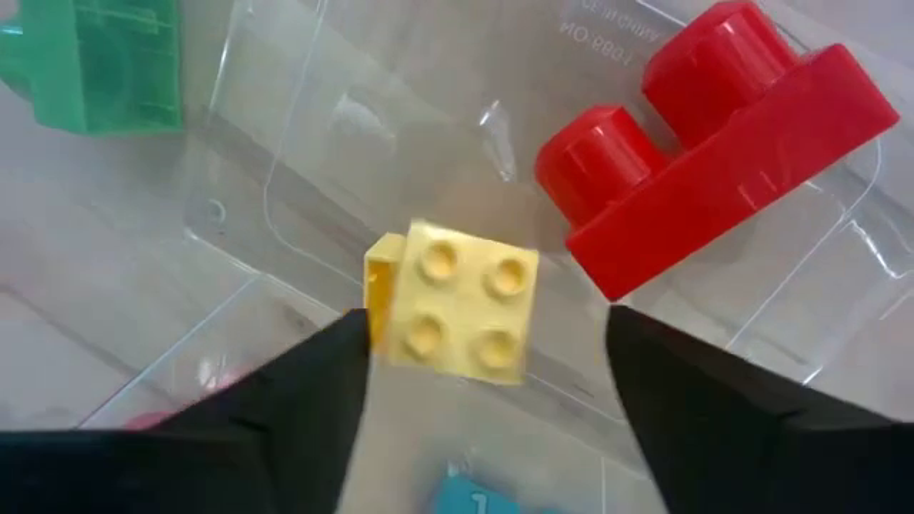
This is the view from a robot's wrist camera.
Compared with the jaws, is the red two-stud block at (769, 112) on the left or the right?
Looks like right.
The gripper must shift which way to line up with the green block at (90, 50), left or right?
For the green block at (90, 50), it's left.
What lateral offset do the fingertips have to make up to be aligned with the pale yellow block at (459, 320)?
From here, 9 mm to the left.
What forward distance along the approach axis separates the fingertips from the green block at (90, 50)?
35 mm forward.
How far is the green block at (90, 50) from the tool's pointing line, up or down, in the wrist camera image?
Offset is 63 mm up.
